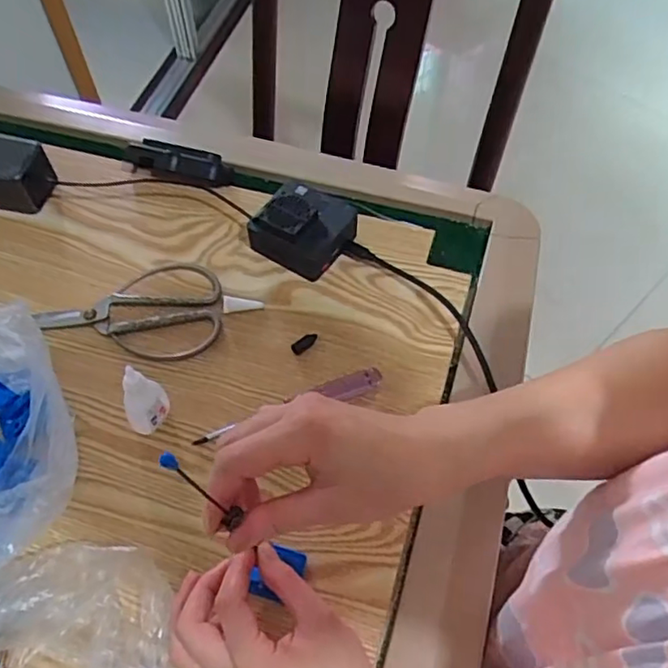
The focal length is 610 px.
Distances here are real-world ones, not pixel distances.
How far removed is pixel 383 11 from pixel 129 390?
25.96 inches

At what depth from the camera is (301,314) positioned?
1.732 feet

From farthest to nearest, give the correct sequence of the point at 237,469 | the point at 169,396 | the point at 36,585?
the point at 169,396 → the point at 36,585 → the point at 237,469

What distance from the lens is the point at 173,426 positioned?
18.53 inches

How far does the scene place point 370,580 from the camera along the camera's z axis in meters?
0.411

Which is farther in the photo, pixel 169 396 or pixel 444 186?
pixel 444 186

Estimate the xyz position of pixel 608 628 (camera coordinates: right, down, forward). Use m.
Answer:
(0.138, 0.149, 0.311)

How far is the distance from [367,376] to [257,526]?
8.01 inches

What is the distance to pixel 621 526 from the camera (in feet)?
1.046

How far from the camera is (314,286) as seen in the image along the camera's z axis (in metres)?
0.543

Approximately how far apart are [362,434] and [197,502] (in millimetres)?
194

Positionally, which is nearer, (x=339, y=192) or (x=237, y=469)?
(x=237, y=469)

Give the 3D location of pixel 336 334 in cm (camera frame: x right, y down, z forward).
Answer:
(0.1, 0.0, 51.7)

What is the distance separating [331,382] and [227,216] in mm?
207

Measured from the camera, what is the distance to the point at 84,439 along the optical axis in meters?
0.464

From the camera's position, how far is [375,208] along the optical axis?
1.984 feet

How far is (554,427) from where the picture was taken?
0.344 metres

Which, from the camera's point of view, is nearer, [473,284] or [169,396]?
[169,396]

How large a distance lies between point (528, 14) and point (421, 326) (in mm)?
832

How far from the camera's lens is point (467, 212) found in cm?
60.7

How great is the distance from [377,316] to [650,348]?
21.2 cm

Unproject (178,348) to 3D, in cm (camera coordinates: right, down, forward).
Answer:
(-13.1, 1.3, 50.6)

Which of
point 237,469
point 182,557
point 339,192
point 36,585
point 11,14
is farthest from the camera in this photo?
point 11,14
